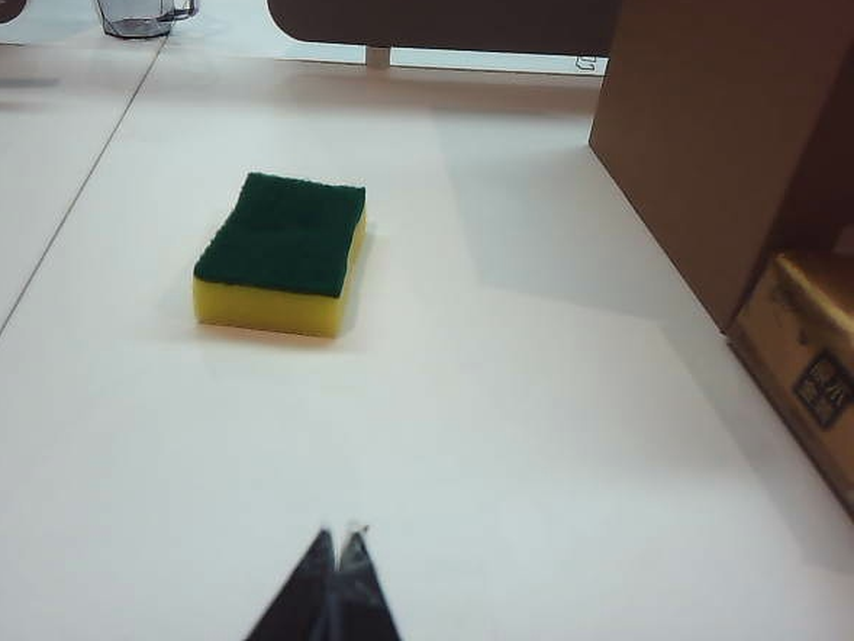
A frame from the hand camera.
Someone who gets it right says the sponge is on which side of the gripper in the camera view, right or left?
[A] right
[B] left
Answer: B
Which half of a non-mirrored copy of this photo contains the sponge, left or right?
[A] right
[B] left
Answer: B
